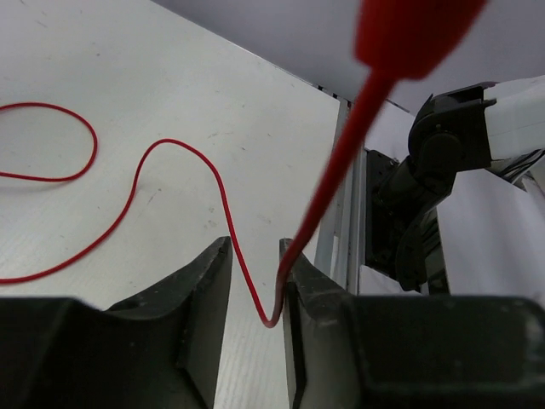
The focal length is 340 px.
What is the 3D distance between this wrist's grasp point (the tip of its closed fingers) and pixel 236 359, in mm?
121

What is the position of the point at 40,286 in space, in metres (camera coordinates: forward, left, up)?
(0.210, 0.143, -0.050)

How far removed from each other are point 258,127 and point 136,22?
0.229 m

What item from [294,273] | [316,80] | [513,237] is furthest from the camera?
[316,80]

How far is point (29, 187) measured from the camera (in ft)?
0.811

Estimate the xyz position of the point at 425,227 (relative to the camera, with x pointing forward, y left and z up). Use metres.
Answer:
(0.428, -0.205, -0.025)

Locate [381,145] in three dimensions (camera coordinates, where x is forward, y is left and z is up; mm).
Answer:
(507, -176, 95)

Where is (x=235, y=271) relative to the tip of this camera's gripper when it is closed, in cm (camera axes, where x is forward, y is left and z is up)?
(12.3, 2.0, -3.5)

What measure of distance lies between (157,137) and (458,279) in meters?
0.372

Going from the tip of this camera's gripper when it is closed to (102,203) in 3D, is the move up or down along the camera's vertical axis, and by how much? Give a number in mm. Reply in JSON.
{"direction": "up", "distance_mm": 20}

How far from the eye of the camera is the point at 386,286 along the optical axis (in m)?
0.326

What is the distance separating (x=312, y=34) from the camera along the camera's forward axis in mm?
551

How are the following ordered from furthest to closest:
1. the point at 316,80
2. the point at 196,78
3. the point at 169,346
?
the point at 316,80, the point at 196,78, the point at 169,346

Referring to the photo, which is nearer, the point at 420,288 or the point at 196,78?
the point at 420,288

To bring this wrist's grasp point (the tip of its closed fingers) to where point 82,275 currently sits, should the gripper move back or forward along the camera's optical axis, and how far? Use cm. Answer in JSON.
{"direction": "forward", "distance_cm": 7.5}

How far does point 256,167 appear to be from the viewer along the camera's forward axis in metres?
0.363

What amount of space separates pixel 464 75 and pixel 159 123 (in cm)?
50.8

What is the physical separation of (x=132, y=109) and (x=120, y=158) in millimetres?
73

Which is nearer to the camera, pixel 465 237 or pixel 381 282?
pixel 381 282

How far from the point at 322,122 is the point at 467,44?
0.904 ft

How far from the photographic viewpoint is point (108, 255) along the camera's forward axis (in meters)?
0.240

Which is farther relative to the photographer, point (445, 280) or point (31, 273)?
point (445, 280)

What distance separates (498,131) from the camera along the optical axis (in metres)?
0.286

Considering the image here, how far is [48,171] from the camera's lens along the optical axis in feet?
0.858

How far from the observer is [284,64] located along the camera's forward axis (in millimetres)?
586

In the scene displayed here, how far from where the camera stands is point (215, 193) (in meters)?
0.316

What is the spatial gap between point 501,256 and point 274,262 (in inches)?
14.12
